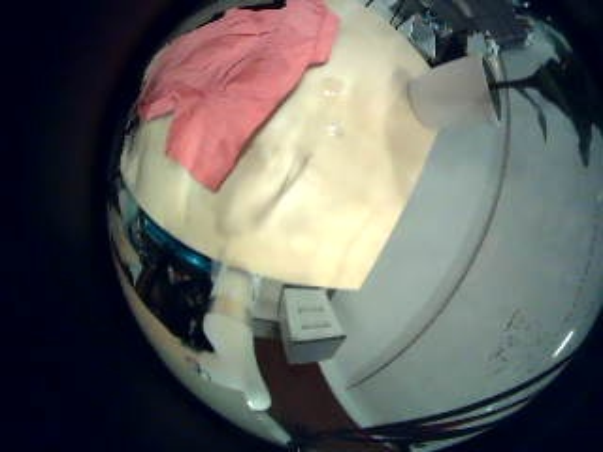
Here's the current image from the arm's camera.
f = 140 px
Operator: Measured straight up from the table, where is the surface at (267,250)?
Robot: Its height is 0.000 m.
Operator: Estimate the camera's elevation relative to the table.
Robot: It's 0.282 m up.
